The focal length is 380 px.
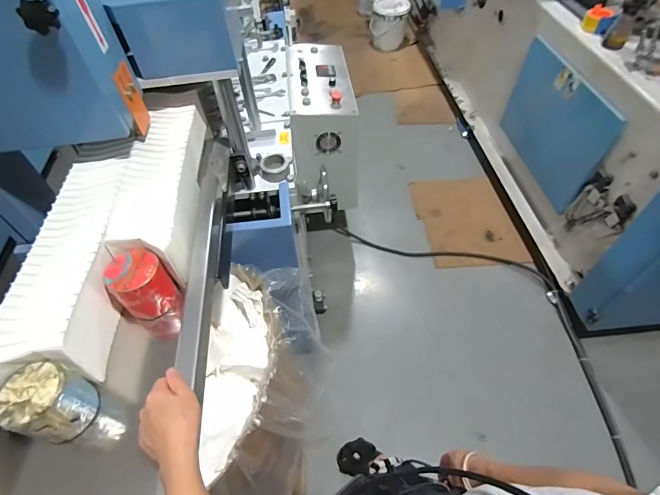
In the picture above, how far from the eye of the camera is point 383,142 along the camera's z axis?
7.164 feet

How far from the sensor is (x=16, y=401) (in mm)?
472

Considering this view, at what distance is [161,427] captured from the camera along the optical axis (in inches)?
17.90

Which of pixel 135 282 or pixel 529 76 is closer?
pixel 135 282

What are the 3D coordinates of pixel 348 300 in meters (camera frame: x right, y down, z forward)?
(0.076, 0.223, 1.622)

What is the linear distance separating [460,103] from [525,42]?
61.2 centimetres

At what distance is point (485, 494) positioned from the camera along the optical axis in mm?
287

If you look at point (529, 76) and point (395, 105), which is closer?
point (529, 76)

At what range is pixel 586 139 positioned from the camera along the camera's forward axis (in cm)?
134.0

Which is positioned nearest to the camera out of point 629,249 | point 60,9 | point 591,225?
point 60,9

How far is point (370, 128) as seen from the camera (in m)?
2.425

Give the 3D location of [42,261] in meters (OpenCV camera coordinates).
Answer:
(-0.452, 0.022, 0.588)

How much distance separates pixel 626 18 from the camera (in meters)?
1.195

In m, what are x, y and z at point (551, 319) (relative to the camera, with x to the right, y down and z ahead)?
(0.823, 0.269, 1.470)

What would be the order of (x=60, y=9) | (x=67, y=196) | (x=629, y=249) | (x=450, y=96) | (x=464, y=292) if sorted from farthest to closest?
(x=450, y=96) > (x=464, y=292) > (x=629, y=249) > (x=67, y=196) > (x=60, y=9)

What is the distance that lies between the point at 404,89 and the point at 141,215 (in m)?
2.266

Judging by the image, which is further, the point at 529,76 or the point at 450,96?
the point at 450,96

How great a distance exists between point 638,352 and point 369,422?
93.9 centimetres

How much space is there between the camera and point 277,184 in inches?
39.84

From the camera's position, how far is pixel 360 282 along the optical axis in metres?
1.667

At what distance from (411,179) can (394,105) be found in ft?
1.980

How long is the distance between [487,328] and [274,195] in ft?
3.247

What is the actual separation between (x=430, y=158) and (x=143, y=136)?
1634 millimetres
